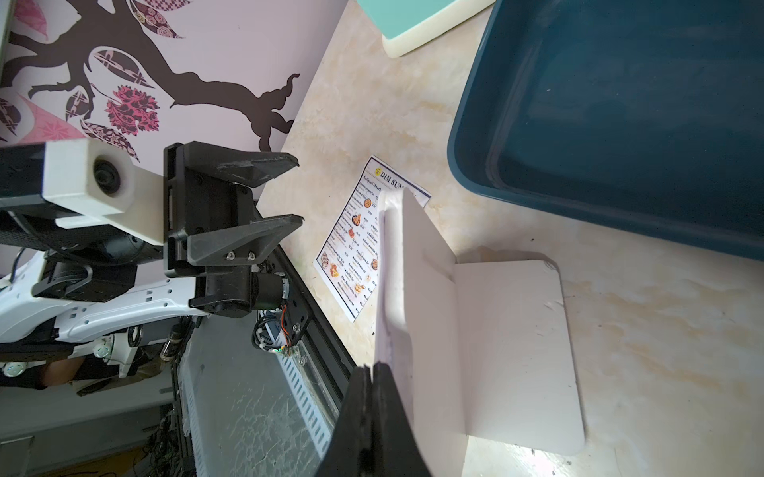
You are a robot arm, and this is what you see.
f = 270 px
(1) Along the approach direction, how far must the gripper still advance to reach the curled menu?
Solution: 30.6cm
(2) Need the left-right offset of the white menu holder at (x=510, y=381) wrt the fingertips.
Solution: right by 13.1cm
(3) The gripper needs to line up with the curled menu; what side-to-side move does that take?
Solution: left by 4.6cm
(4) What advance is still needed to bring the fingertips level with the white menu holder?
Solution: 10.7cm
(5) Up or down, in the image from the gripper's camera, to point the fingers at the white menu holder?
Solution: down
